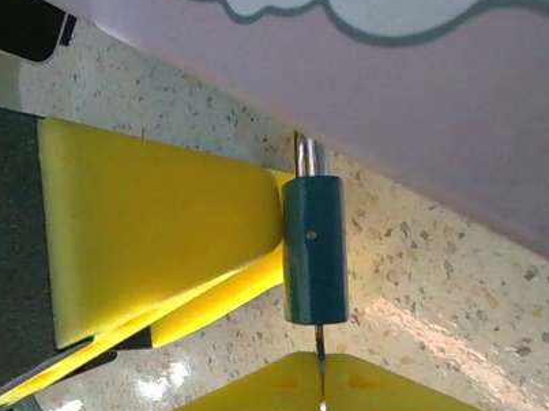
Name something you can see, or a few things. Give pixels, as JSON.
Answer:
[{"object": "silver rounded-corner metal tin", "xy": [492, 82]}]

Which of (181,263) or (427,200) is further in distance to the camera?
(427,200)

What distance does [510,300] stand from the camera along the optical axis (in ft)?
0.370

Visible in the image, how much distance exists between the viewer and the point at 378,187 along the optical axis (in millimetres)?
137

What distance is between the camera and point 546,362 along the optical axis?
10.8cm

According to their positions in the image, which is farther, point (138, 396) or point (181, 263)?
point (138, 396)

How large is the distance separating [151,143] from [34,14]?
8.7 centimetres

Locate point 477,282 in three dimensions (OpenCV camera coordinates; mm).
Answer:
(46, 17, 118)

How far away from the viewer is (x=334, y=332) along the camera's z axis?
151 mm

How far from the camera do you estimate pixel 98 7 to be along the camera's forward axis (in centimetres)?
9.2

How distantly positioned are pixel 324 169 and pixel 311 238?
0.013 m

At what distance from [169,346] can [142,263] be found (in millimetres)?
143

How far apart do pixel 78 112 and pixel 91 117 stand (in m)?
0.016

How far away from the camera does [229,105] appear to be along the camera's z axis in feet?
0.595

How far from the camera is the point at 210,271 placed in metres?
0.087

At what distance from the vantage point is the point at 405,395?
75mm

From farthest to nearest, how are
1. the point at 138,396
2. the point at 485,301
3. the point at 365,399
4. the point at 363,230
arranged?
1. the point at 138,396
2. the point at 363,230
3. the point at 485,301
4. the point at 365,399

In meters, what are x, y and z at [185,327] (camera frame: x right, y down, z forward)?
(-0.023, 0.032, 0.146)
